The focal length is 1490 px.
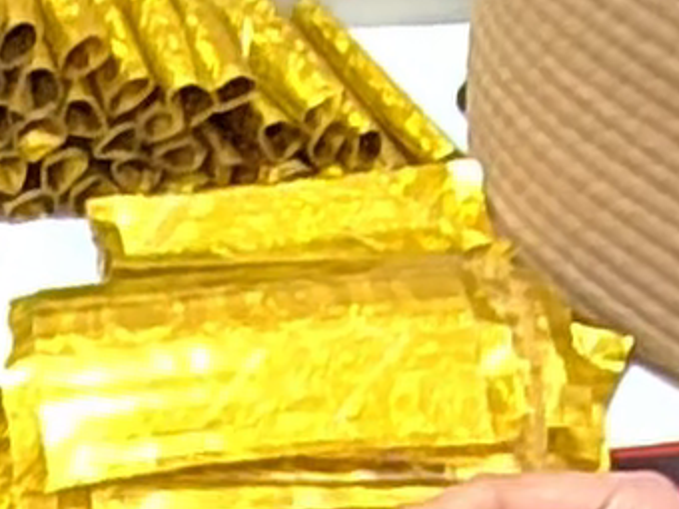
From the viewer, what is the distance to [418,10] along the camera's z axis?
82.4 centimetres

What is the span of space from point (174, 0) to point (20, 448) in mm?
214

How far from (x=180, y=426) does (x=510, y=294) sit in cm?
11.5

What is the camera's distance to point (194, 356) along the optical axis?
442 millimetres

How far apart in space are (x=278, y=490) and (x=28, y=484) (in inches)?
2.83

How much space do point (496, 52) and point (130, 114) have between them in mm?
141

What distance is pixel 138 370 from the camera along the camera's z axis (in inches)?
17.27

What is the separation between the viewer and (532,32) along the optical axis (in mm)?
547

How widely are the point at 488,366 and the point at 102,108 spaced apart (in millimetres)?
189

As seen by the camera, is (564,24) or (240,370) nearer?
(240,370)

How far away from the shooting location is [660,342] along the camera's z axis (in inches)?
20.14

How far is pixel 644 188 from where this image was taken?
0.51 metres

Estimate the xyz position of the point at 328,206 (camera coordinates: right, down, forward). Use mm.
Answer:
(-4, -18, 564)

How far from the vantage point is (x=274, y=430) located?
1.426 feet

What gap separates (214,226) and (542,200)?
120 mm

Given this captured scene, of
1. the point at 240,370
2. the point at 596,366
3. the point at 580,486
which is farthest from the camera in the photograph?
the point at 596,366

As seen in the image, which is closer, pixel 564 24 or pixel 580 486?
pixel 580 486

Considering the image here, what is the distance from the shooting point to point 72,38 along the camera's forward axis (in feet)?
1.75

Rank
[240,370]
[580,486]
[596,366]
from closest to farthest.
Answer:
1. [580,486]
2. [240,370]
3. [596,366]

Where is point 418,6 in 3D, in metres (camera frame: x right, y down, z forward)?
(0.043, -0.136, 0.826)

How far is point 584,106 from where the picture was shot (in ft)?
1.72

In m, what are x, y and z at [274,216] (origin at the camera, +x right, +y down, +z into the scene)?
(-0.024, -0.014, 0.556)
